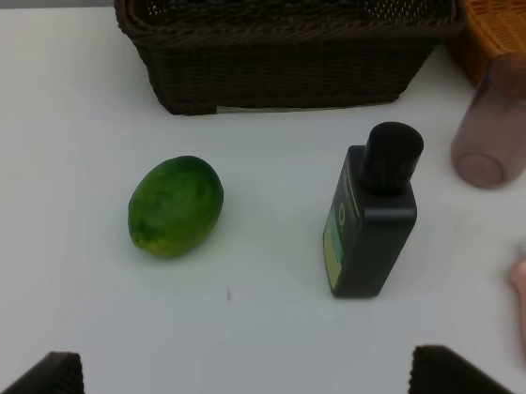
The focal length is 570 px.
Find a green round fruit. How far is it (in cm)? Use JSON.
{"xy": [176, 205], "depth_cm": 39.2}
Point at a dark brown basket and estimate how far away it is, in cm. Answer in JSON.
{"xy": [282, 56], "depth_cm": 47.2}
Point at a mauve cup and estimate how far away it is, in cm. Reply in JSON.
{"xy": [490, 125], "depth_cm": 45.4}
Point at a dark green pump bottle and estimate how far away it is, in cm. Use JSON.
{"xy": [375, 214], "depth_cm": 34.4}
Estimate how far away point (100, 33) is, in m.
0.59
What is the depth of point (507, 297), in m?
0.45
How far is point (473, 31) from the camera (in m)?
0.55
